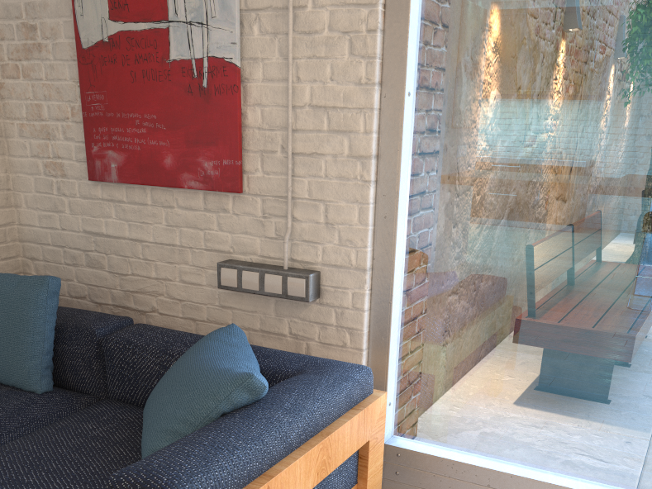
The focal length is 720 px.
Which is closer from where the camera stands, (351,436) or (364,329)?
(351,436)

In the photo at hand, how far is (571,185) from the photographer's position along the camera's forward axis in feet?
7.54

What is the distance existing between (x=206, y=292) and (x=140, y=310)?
0.37 metres

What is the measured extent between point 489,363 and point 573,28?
3.44 ft

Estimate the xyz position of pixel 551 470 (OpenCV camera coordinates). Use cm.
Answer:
(79, 78, 242)

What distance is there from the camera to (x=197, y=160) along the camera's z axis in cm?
279

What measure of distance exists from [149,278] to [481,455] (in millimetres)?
1527

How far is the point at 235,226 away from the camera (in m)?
2.79

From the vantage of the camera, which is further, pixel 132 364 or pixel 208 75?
pixel 208 75

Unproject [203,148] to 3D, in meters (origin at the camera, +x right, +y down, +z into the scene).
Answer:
(-0.45, -0.34, 2.77)

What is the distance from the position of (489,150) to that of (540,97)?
21cm

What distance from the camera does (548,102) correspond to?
2.31 metres

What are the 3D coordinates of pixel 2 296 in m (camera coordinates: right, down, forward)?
(-1.16, 0.19, 2.62)

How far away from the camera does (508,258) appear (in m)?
2.41

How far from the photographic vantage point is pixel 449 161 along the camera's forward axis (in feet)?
8.11

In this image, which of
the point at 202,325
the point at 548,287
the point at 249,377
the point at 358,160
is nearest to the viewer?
the point at 249,377

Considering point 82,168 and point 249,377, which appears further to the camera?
point 82,168

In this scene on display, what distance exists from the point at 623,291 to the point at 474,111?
0.73m

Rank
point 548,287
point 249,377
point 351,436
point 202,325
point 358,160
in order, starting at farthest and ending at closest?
point 202,325 → point 358,160 → point 548,287 → point 351,436 → point 249,377

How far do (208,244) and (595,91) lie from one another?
145 cm

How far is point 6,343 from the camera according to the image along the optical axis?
2.58m

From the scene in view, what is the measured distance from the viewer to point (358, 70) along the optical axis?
248 centimetres

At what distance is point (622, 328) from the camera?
7.43 feet
